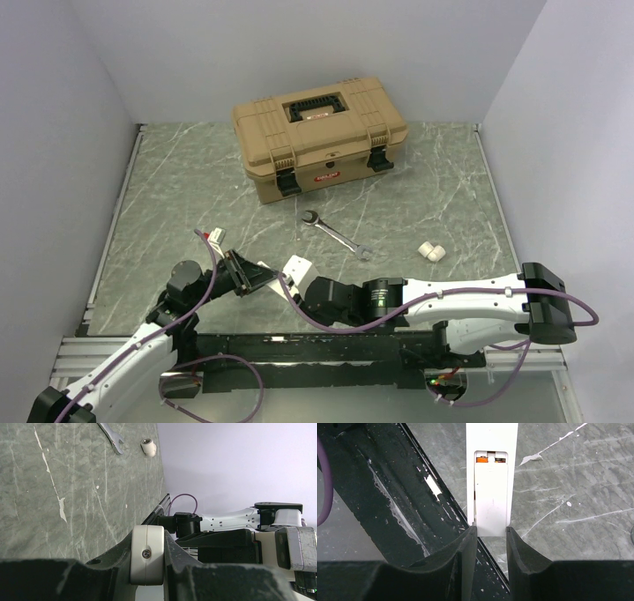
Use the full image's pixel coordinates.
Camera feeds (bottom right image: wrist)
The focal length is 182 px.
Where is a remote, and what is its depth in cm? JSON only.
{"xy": [492, 432], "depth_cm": 12.3}
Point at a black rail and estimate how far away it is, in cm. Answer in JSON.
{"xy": [400, 490], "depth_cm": 24.8}
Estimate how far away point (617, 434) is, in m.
0.26
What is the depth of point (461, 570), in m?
0.09
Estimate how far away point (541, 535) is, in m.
0.26
